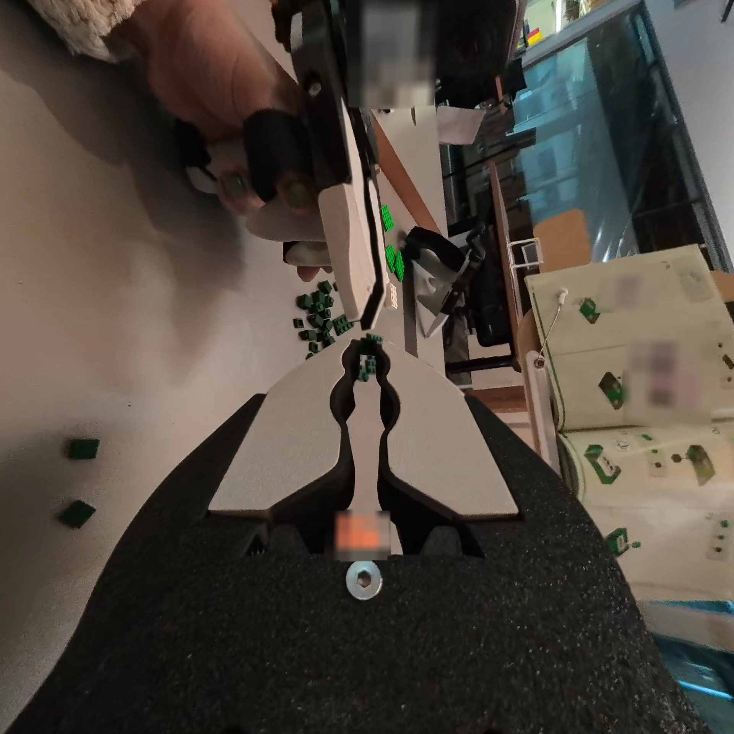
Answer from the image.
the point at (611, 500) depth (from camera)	31 centimeters
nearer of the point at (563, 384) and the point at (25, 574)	The point at (25, 574)
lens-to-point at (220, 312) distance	20 centimeters
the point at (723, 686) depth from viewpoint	384 centimeters
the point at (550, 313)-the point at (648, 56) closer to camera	The point at (550, 313)
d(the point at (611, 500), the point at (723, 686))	671 centimeters
